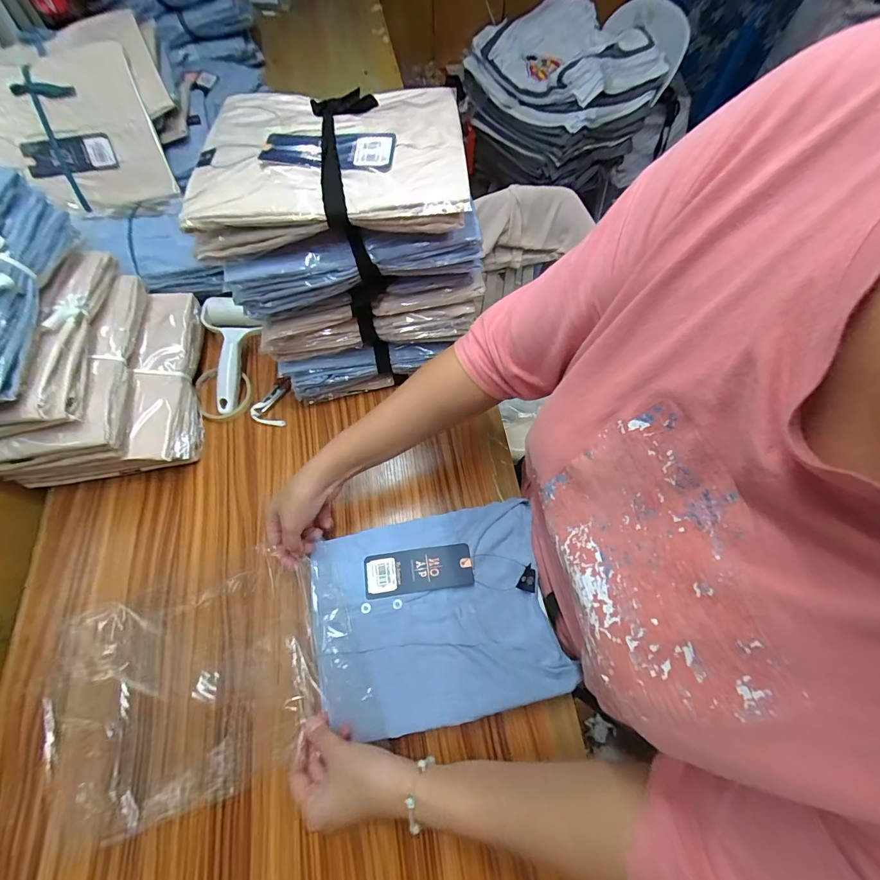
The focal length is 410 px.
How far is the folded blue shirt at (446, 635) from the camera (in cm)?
44.3
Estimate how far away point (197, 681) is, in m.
0.414
